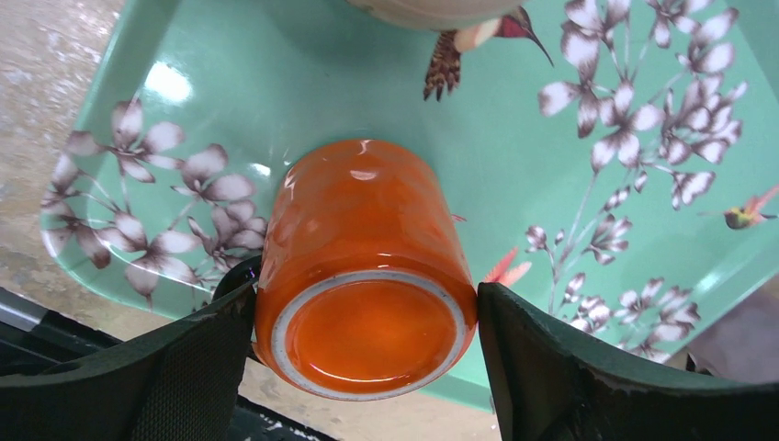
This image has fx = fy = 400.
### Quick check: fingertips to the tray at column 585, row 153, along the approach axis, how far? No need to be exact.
0.10 meters more.

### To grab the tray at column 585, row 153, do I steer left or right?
Pretty sure it's right.

